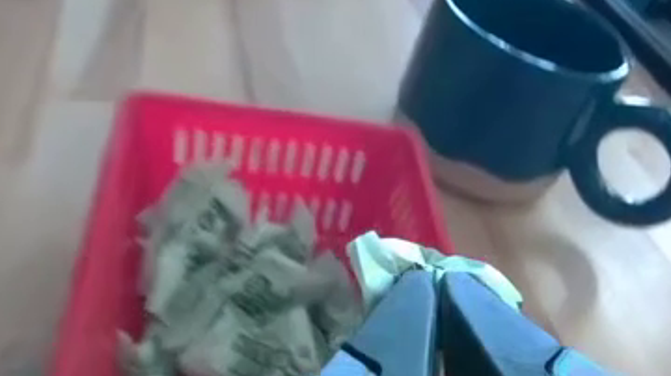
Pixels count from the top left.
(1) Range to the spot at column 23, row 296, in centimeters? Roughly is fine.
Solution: Estimated at 22 centimeters.
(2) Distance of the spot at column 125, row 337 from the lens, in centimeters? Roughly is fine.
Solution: It's roughly 19 centimeters from the lens.
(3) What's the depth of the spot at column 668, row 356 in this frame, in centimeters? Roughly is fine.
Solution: The spot at column 668, row 356 sits about 26 centimeters away.
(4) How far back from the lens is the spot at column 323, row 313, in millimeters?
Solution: 219 millimeters.
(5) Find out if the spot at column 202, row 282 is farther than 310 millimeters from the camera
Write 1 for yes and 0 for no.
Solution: 0
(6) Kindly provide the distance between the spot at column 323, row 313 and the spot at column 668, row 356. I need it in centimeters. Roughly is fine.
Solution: About 17 centimeters, straight-line.
